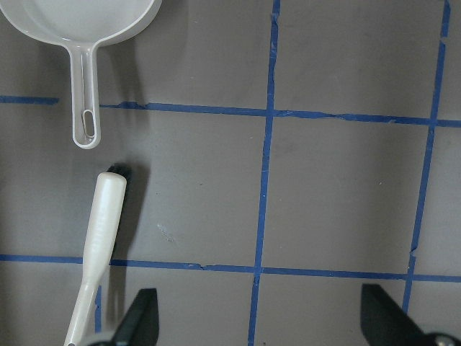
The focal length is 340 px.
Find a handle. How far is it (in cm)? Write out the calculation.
Position in the image: (83, 71)
Edge pixels: (82, 45), (86, 148)
Apparent size = sqrt((86 - 82)^2 + (148 - 45)^2) = 103 px
Physical size ≈ 12.6 cm
Distance = focal length * physical size / apparent size = 340 * 12.6 / 103 = 41.6 cm
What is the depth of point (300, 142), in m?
0.488
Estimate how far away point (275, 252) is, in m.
0.513
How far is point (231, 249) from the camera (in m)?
0.512
